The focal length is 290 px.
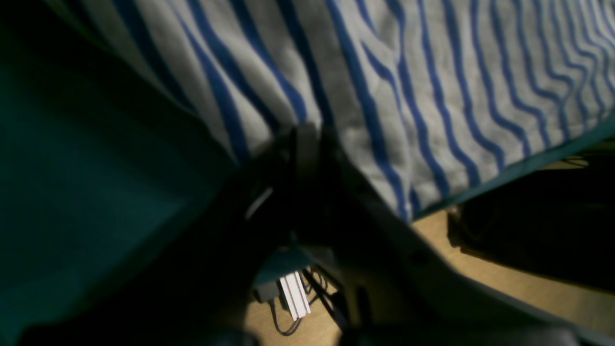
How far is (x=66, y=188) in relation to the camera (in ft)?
0.360

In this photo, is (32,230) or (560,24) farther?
(560,24)

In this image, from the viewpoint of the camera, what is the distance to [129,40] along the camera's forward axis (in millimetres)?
104

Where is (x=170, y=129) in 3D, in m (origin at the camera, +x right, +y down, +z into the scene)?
(-0.058, -0.018, 0.121)

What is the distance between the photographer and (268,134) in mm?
121

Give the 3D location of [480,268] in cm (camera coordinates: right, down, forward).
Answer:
(75.9, 41.6, 126.8)

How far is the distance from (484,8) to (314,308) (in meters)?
0.989

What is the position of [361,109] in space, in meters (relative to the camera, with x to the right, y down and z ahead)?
(0.025, -0.029, 0.134)

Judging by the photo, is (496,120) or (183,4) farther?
(496,120)

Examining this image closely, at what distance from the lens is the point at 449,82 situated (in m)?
0.158

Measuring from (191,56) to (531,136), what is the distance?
0.205m

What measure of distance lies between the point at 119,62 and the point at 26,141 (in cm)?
4.5

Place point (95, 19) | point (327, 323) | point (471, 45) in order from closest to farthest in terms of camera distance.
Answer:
point (95, 19) → point (471, 45) → point (327, 323)

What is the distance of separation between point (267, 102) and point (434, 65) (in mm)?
96

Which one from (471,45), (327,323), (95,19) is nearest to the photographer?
(95,19)

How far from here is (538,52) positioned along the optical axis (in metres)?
0.180

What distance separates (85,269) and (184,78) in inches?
3.34

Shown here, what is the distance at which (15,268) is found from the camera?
106mm

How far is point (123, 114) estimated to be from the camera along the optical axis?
0.116 metres

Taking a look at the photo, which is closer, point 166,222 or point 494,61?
point 166,222

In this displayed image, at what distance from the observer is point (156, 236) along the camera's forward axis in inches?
4.77

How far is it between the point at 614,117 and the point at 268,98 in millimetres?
279

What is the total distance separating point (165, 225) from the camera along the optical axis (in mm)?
122
